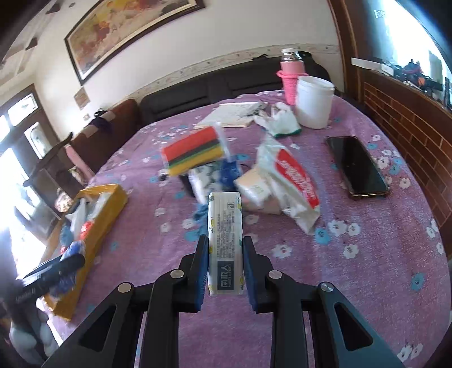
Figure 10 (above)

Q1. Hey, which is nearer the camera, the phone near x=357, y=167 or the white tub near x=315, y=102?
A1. phone

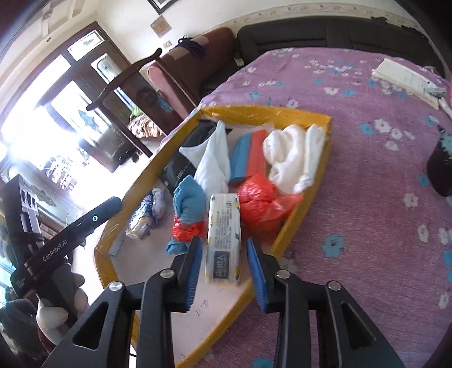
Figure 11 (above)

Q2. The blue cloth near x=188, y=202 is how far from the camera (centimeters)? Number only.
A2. 17

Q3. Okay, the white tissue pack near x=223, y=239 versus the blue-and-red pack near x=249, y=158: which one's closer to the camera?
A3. white tissue pack

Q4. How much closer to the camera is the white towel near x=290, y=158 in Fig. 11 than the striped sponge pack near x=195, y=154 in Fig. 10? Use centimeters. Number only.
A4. 7

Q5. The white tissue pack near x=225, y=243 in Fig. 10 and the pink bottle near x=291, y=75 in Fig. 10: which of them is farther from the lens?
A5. pink bottle

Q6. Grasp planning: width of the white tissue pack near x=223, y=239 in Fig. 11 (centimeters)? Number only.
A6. 2

